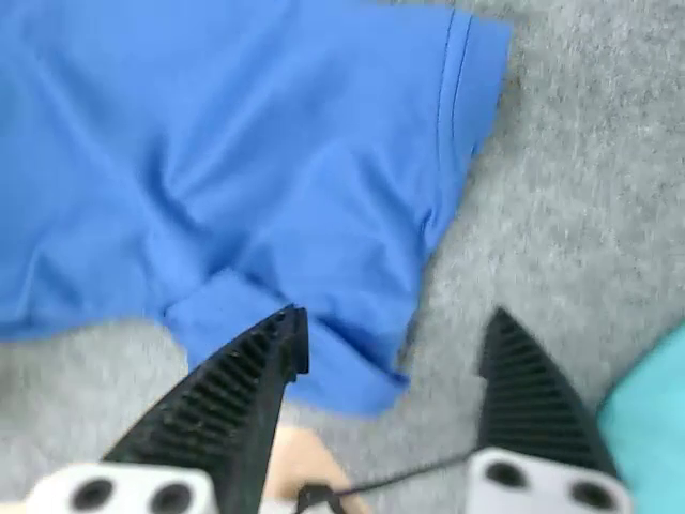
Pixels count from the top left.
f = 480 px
- What's the range from the camera to the point at [315, 289]? (in cm) Digits only.
= 24.1
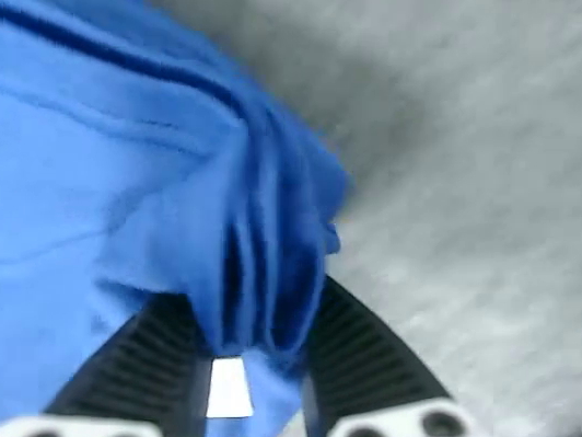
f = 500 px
- What's the range from the camera to the point at [345, 118]? (in cm) Digits only.
= 11.5
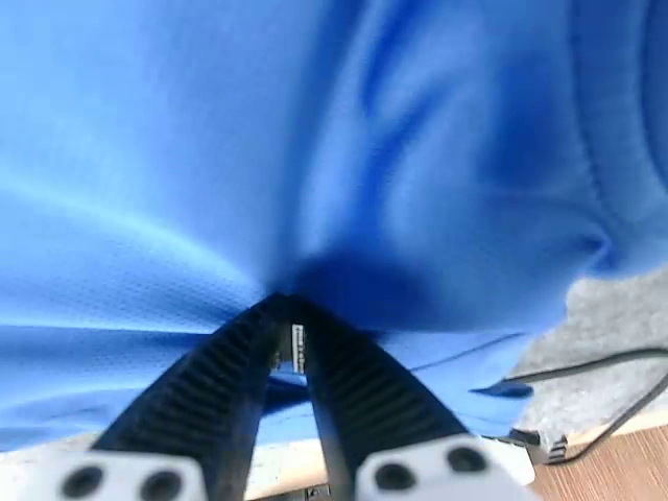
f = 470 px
- What's the range from the camera to the point at [531, 141]? (in cm) Digits only.
= 10.6
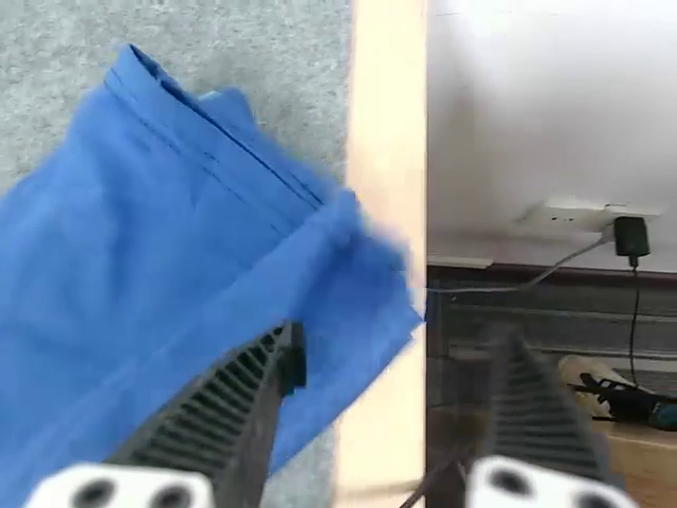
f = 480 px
- What's the range from the camera to the point at [78, 30]? (in cm) Digits only.
= 25.4
